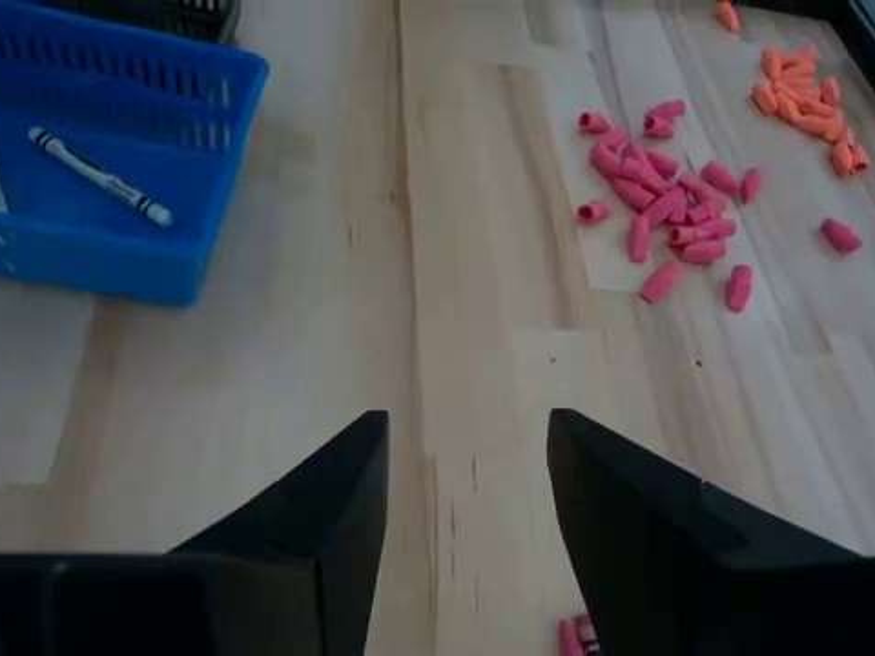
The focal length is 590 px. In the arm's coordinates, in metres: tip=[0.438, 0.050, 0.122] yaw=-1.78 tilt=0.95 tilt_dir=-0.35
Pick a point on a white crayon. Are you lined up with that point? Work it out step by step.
White crayon: pixel (48, 143)
Going straight down, the gripper lands at: (377, 571)
Offset right in the picture ≈ -0.164 m
Offset up in the picture ≈ 0.178 m
Picture right, in the arm's axes = (cos(yaw), sin(yaw)) = (cos(-1.78), sin(-1.78)) = (-0.208, -0.978)
Picture up, in the arm's axes = (-sin(yaw), cos(yaw)) = (0.978, -0.208)
Move = offset right × picture right + offset up × picture up = -0.164 × (-0.208, -0.978) + 0.178 × (0.978, -0.208) = (0.208, 0.123) m
Goal = tip + move = (0.438, 0.050) + (0.208, 0.123) = (0.646, 0.173) m
Distance to move = √(0.208² + 0.123²) = 0.242 m
Lined up (within 0.02 m)? 0.242 ≥ 0.02, so no
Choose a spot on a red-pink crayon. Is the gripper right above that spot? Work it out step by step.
Red-pink crayon: pixel (658, 283)
Going straight down, the gripper lands at: (377, 571)
Offset right in the picture ≈ 0.141 m
Offset up in the picture ≈ 0.145 m
Picture right, in the arm's axes = (cos(yaw), sin(yaw)) = (cos(-1.78), sin(-1.78)) = (-0.208, -0.978)
Picture up, in the arm's axes = (-sin(yaw), cos(yaw)) = (0.978, -0.208)
Move = offset right × picture right + offset up × picture up = 0.141 × (-0.208, -0.978) + 0.145 × (0.978, -0.208) = (0.112, -0.168) m
Goal = tip + move = (0.438, 0.050) + (0.112, -0.168) = (0.550, -0.118) m
Distance to move = √(0.112² + (-0.168)²) = 0.202 m
Lined up (within 0.02 m)? 0.202 ≥ 0.02, so no
